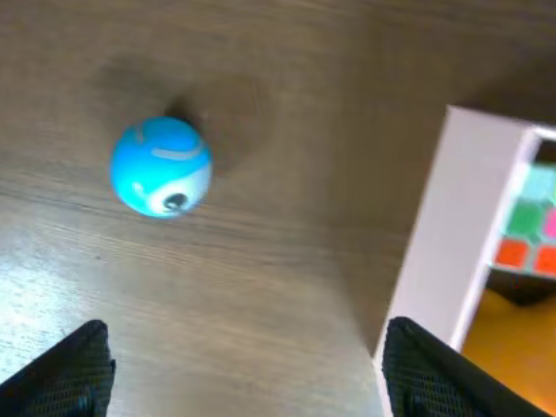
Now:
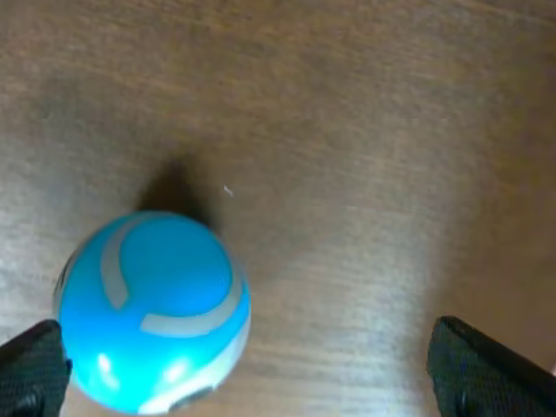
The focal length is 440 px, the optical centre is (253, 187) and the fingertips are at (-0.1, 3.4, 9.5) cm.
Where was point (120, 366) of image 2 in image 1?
[140, 175]
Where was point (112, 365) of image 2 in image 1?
[136, 175]
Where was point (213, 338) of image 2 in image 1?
[187, 164]
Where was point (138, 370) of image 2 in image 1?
[148, 176]
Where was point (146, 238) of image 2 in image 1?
[156, 120]
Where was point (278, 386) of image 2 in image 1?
[241, 245]
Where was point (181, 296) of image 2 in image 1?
[171, 142]
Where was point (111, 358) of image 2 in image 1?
[136, 171]
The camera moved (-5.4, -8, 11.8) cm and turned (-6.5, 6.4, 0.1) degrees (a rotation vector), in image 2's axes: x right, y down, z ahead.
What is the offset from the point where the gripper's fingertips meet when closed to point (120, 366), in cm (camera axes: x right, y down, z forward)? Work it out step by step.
In image 1: (140, 175)
Lens distortion: small
Corrected for the turn = (140, 175) rotated by (6.5, -6.4, -0.1) degrees = (84, 124)
Parallax in y = 124 - 366 = -242 px
Pixels from centre = 124 - 187 = -63 px
Depth = (focal length * move down - pixels from centre * move ahead) / parallax = (440 * (-8) - (-63) * 11.8) / (-242) = (-3520 - (-743.4)) / (-242) = -2776.6 / (-242) = 11.5 cm
Right of the camera = (x - centre x) * depth / focal length = (120 - 253) * 11.5 / 440 = -3.5 cm
Down from the camera = (y - centre y) * depth / focal length = (366 - 187) * 11.5 / 440 = 4.7 cm
From the fingertips = (right, down, depth) - fingertips = (-3.5, 4.7, 11.5) - (-0.1, 3.4, 9.5) = (-3.4, 1.3, 2.0) cm
Between the fingers? no
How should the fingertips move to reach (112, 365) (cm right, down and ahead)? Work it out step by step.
In image 1: (136, 175)
Lens distortion: small
Corrected for the turn = (136, 175) rotated by (6.5, -6.4, -0.1) degrees = (80, 123)
Parallax in y = 123 - 365 = -242 px
Pixels from centre = 123 - 187 = -64 px
Depth = (focal length * move down - pixels from centre * move ahead) / parallax = (440 * (-8) - (-64) * 11.8) / (-242) = (-3520 - (-755.2)) / (-242) = -2764.8 / (-242) = 11.4 cm
Right of the camera = (x - centre x) * depth / focal length = (112 - 253) * 11.4 / 440 = -3.7 cm
Down from the camera = (y - centre y) * depth / focal length = (365 - 187) * 11.4 / 440 = 4.6 cm
From the fingertips = (right, down, depth) - fingertips = (-3.7, 4.6, 11.4) - (-0.1, 3.4, 9.5) = (-3.6, 1.2, 1.9) cm
Between the fingers? no
